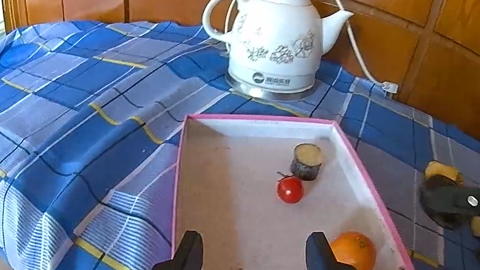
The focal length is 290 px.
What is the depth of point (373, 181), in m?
0.323
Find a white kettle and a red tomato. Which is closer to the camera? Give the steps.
White kettle: pixel (276, 39), depth: about 37.7 cm
Red tomato: pixel (290, 189), depth: about 26.5 cm
Comparison: 26.5 < 37.7
Closer to the camera: red tomato
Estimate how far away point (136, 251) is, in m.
0.201
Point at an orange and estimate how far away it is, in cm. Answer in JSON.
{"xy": [355, 253], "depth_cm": 20.1}
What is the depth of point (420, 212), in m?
0.297
